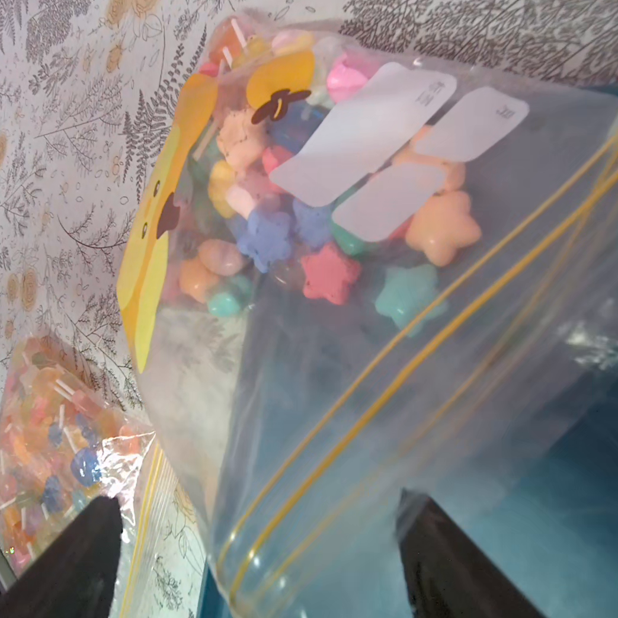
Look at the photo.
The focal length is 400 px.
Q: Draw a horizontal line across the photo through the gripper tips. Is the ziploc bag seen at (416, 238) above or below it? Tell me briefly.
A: The ziploc bag seen at (416, 238) appears above the gripper tips in the photo.
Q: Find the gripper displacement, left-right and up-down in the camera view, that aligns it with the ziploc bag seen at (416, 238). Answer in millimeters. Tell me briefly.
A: Translate 51 mm to the right and 45 mm up.
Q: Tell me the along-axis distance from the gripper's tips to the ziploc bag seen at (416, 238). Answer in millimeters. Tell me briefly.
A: Approx. 62 mm.
